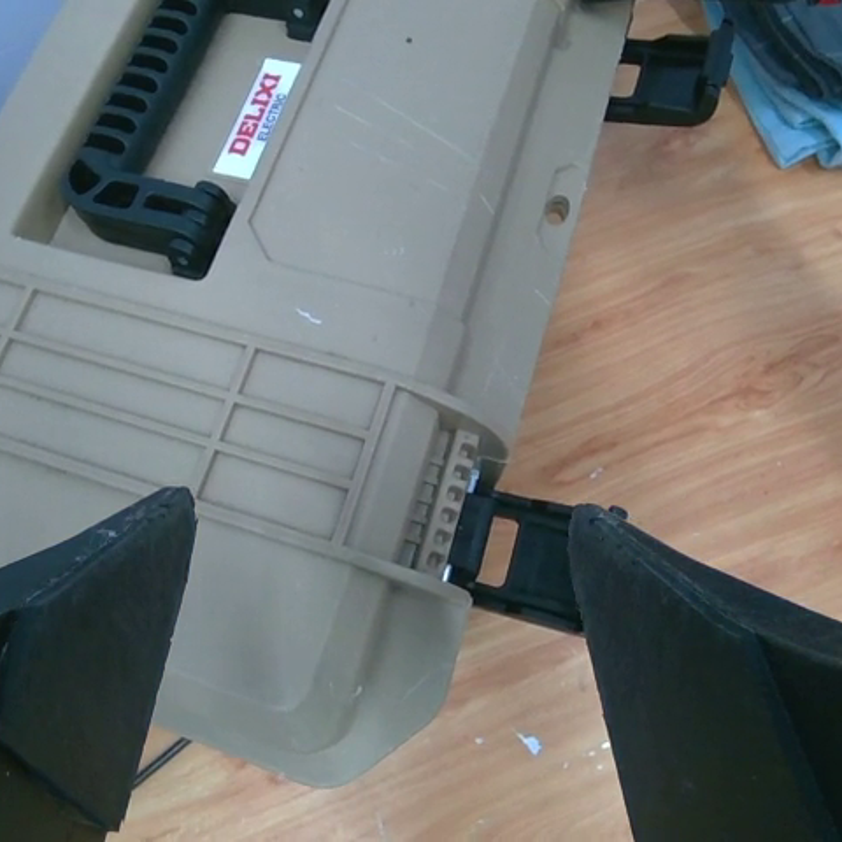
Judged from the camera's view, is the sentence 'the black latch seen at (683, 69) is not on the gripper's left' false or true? true
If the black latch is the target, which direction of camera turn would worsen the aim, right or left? left
